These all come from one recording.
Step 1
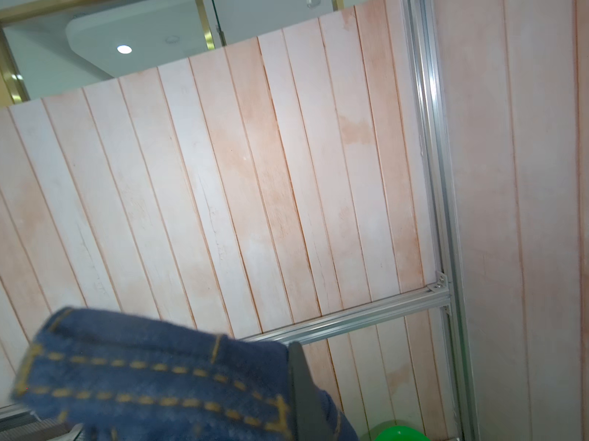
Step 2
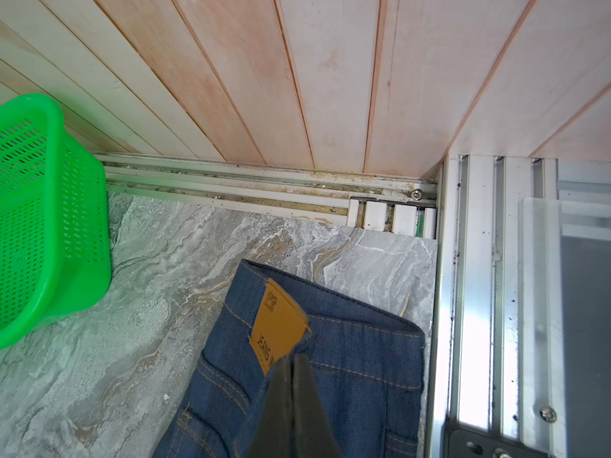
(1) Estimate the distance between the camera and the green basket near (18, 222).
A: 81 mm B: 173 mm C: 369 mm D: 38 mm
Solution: C
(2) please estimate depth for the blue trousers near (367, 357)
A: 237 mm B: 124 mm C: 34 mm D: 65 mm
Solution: A
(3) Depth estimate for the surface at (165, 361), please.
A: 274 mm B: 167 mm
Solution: A
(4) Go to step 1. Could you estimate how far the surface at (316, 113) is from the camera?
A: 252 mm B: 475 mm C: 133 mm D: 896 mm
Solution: B
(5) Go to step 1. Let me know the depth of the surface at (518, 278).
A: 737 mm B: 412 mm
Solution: B
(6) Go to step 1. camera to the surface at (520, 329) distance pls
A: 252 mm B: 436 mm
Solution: B
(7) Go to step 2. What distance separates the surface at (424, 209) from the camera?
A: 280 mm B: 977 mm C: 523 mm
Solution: A
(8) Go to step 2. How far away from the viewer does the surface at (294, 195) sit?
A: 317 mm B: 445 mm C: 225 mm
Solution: A
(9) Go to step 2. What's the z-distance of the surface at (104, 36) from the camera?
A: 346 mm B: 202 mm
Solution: B
